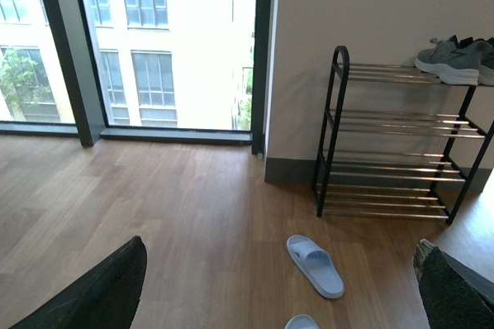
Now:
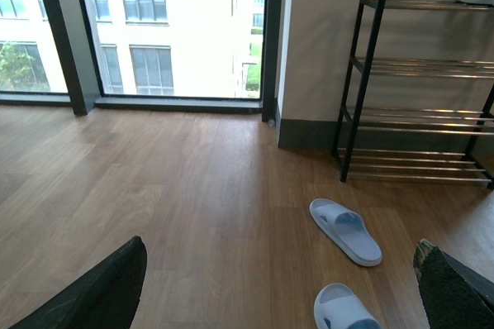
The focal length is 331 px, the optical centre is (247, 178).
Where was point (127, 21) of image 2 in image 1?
[129, 26]
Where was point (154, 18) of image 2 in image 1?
[156, 24]
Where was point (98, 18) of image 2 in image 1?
[100, 23]
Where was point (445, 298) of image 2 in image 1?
on the gripper
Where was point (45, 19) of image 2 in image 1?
[47, 24]
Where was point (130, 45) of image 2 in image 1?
[132, 51]
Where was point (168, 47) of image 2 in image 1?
[169, 53]
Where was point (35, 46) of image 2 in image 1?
[37, 51]
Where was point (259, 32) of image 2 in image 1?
hidden
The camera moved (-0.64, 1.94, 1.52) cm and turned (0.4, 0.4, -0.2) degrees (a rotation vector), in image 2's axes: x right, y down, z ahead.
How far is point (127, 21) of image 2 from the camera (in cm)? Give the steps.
Match in image 1: (129, 26)
Lens distortion: small
Without the rotation = (129, 26) rotated by (-0.4, -0.4, 0.2) degrees = (127, 28)
Parallax in y = 28 − 21 = 7 px, too small to triangulate
Depth ≈ 169.3 cm
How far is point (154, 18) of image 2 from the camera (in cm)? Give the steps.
Match in image 1: (156, 24)
Lens distortion: small
Without the rotation = (156, 24) rotated by (-0.4, -0.4, 0.2) degrees = (154, 26)
Parallax in y = 26 − 18 = 8 px, too small to triangulate
Depth ≈ 167.4 cm
